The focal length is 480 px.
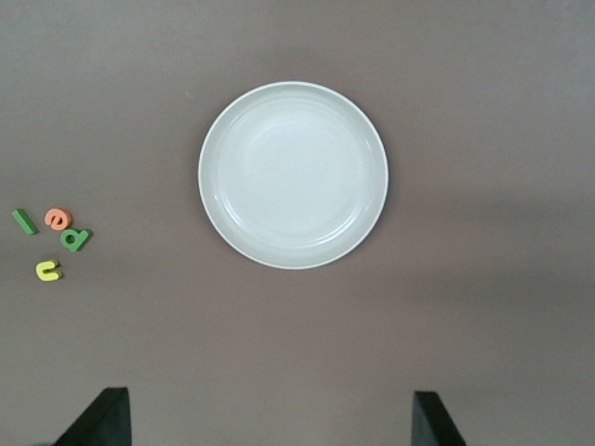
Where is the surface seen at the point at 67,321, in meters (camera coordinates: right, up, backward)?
(-0.281, -0.120, -0.591)

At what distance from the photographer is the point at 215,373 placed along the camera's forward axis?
59.9cm

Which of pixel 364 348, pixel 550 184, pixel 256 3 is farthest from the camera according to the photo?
pixel 364 348

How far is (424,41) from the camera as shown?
48.7cm

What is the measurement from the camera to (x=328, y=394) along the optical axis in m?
0.599

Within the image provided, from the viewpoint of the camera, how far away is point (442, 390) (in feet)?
1.935

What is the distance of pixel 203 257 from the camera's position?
560mm

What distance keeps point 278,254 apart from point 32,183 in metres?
0.289

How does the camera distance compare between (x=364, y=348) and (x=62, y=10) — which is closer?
(x=62, y=10)

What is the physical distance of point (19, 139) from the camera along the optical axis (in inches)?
21.04

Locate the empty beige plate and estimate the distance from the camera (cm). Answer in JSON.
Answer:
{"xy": [292, 174], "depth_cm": 52.4}

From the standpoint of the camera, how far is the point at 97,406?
0.135 metres

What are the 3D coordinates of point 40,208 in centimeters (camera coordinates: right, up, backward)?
(-29.4, 1.7, -55.4)

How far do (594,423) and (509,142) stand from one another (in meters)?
0.379

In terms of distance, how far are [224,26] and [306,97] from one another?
0.362 feet

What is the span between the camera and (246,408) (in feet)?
2.002

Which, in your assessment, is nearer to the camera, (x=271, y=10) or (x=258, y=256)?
(x=271, y=10)

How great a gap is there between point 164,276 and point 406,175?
302 millimetres
